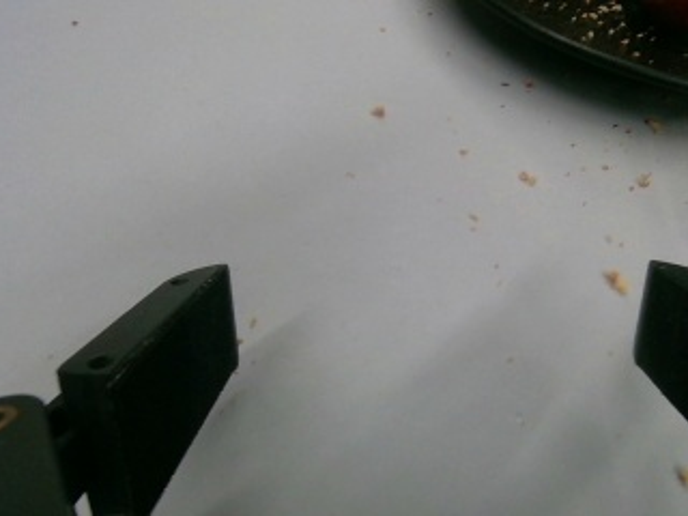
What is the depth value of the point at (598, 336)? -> About 11.7 cm.
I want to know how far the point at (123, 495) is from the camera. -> About 6.4 cm.
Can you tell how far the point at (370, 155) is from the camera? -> About 14.9 cm.
